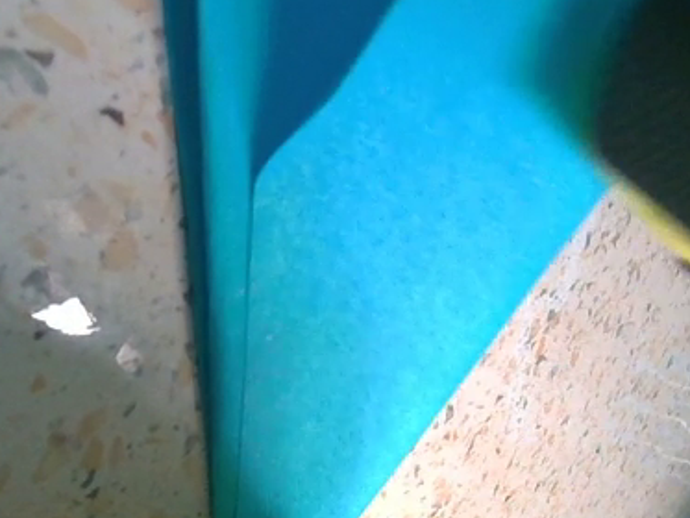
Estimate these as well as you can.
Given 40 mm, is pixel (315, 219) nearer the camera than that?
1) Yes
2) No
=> 2) No
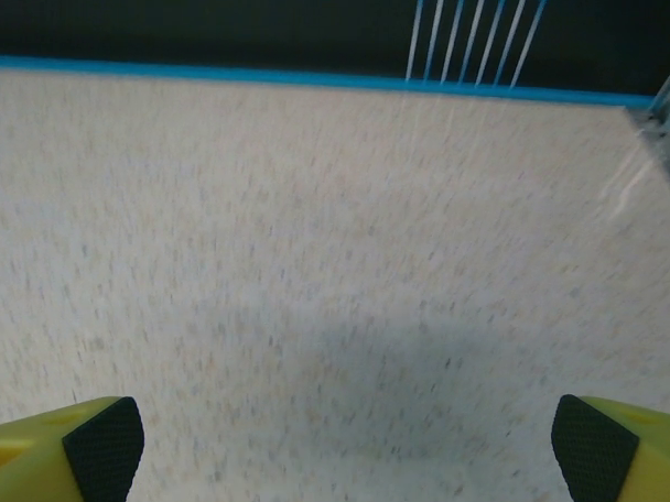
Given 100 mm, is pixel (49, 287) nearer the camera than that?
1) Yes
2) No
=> 2) No
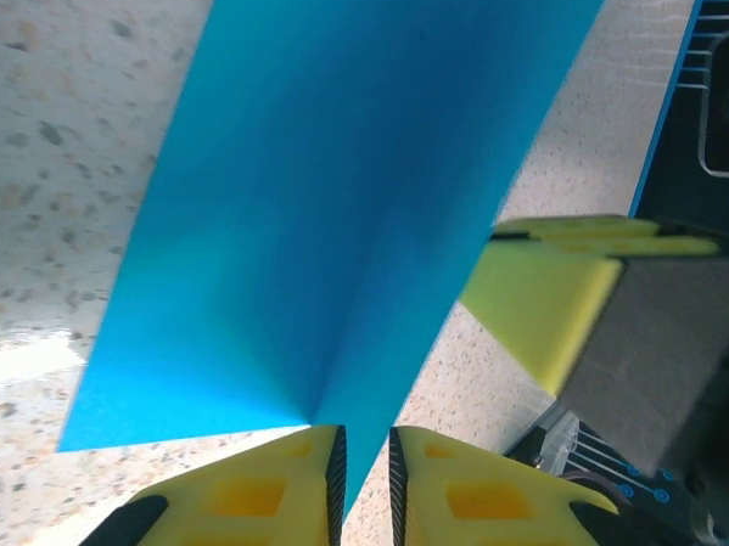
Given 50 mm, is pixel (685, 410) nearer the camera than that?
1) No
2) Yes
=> 1) No
